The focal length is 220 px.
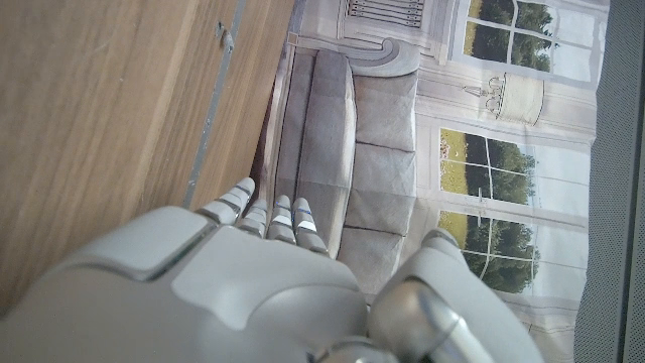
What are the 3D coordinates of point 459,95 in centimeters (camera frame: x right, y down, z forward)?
(35.0, -22.7, 58.4)

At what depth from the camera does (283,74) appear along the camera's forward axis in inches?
21.23

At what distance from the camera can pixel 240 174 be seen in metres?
0.429

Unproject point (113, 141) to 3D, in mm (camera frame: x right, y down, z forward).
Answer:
(-127, -26, 134)

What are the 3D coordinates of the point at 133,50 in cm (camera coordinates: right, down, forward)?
(-11.4, -7.6, 13.3)

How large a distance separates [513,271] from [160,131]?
0.719m

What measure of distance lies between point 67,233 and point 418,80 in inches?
25.71

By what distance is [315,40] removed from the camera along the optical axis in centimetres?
54.9

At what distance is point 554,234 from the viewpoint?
0.559 metres

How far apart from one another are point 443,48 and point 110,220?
71.3 centimetres

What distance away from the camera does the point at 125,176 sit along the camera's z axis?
0.149 m

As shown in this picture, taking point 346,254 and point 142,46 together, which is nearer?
point 142,46

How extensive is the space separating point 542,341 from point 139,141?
0.864 meters

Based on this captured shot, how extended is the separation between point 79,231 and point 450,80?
709mm

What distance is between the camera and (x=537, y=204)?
55.6cm

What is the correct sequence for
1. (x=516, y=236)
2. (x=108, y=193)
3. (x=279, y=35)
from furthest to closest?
(x=516, y=236)
(x=279, y=35)
(x=108, y=193)

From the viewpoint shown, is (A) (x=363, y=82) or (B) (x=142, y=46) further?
(A) (x=363, y=82)

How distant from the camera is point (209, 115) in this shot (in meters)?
0.247

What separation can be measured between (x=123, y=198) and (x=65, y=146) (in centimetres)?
5.1

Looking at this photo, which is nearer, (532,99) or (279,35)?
(279,35)

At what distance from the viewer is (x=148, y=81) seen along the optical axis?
151 millimetres

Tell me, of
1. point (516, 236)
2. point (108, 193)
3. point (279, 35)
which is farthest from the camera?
point (516, 236)

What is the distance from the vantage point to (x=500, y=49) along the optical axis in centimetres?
58.4
